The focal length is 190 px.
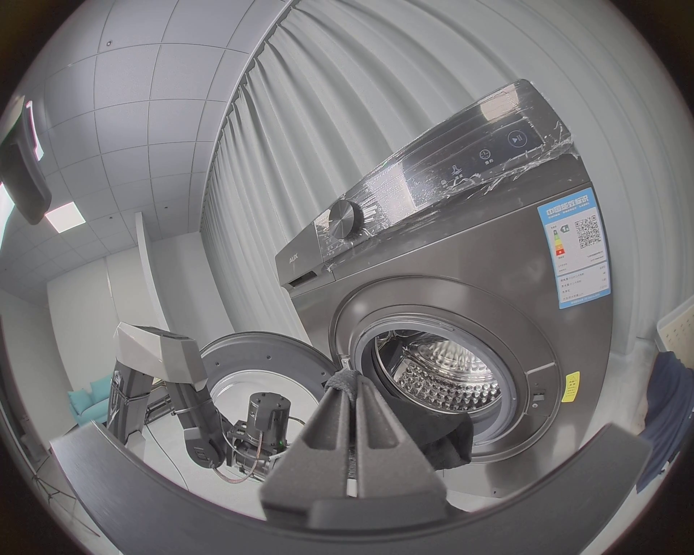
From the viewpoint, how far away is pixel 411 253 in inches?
9.28

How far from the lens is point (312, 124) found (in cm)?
87.2

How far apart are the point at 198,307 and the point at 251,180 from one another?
3201 mm

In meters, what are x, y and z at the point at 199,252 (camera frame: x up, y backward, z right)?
(0.539, -3.471, -3.269)

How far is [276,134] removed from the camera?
1079 mm

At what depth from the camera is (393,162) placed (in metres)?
0.215

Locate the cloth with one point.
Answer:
(344,380)

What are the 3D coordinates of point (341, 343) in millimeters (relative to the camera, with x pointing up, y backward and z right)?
(-155, -428, -16)

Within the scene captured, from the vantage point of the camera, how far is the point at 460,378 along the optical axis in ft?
1.570

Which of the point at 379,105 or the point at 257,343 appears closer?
the point at 257,343

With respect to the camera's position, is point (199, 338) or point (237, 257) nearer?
point (237, 257)

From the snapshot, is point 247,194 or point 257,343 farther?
point 247,194

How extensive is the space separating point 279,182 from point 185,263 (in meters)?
3.631

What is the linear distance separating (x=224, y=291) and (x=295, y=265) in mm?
3634

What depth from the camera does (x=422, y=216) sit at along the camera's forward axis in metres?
0.207

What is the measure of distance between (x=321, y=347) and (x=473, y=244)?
425 millimetres

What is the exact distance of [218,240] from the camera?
2.661 meters

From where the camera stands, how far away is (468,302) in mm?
213
